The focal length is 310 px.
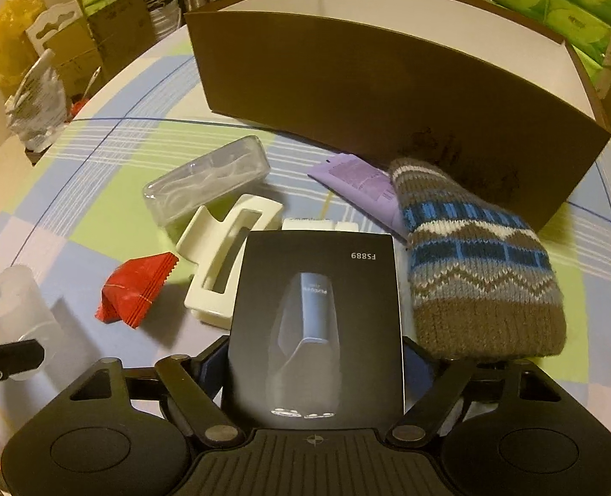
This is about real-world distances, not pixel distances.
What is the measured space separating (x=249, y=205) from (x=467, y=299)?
14.2 cm

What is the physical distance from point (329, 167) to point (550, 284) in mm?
183

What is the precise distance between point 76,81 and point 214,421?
131.2 cm

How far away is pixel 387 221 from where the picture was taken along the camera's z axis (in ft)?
0.691

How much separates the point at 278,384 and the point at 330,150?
0.680ft

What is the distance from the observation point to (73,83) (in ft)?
2.738

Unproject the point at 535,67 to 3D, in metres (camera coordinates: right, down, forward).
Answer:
(0.280, -0.229, 0.270)

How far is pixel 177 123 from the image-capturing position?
31.2 centimetres

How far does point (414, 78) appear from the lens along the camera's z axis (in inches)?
6.87

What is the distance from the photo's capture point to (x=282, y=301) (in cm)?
14.7

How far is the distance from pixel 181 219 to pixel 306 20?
157 millimetres

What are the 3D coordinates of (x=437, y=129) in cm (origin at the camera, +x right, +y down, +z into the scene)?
(8.9, -8.2, 19.5)

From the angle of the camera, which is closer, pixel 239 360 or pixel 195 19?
pixel 239 360

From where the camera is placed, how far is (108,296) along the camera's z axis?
0.566 ft

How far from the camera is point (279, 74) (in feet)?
0.751

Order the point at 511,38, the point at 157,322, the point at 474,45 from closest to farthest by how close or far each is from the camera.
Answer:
the point at 157,322
the point at 511,38
the point at 474,45

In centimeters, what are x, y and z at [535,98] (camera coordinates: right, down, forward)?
(13.0, -8.9, 13.3)

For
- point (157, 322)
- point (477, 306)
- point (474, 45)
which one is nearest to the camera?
point (477, 306)

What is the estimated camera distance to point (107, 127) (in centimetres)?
32.9

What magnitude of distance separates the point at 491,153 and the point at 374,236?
0.108 metres

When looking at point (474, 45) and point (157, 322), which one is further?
point (474, 45)

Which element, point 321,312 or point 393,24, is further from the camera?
point 393,24

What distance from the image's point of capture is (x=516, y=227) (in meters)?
0.156
